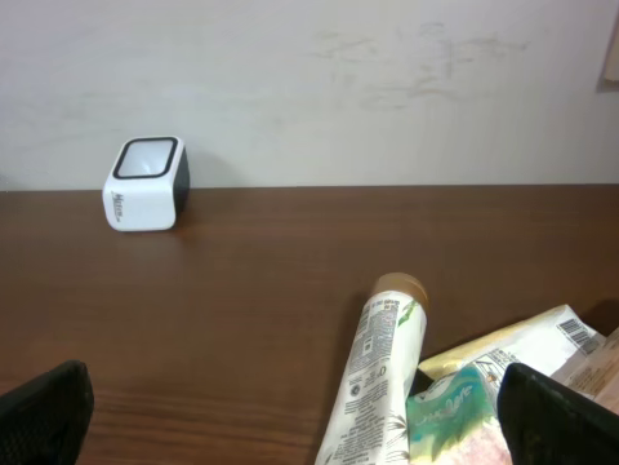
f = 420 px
is the point at (110,289) closer than 30 cm to the camera
(A) No
(B) Yes
Answer: A
is the point at (586,353) closer than 38 cm to the camera
(A) Yes
(B) No
Answer: A
is the point at (439,296) closer than 60 cm to the camera
(A) No
(B) Yes
Answer: B
is the point at (462,85) closer than 70 cm to the camera
(A) No
(B) Yes
Answer: B
